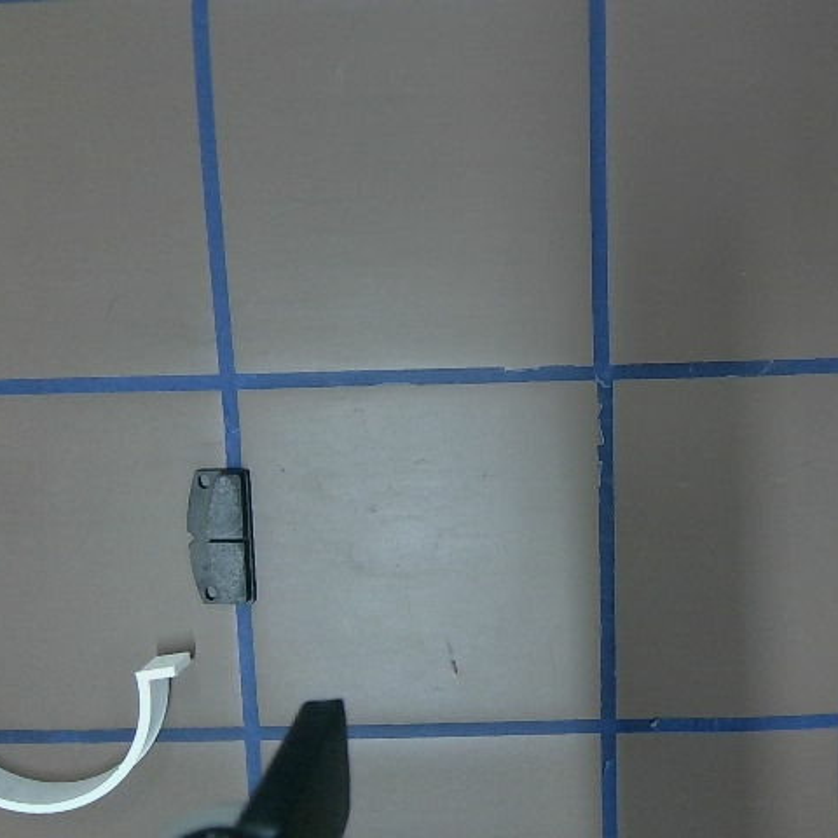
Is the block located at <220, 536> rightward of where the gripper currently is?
No
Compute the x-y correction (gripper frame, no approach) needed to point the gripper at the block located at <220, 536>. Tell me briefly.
You'd move 213 mm to the left and 57 mm down.
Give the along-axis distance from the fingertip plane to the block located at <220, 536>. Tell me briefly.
357 mm or so.
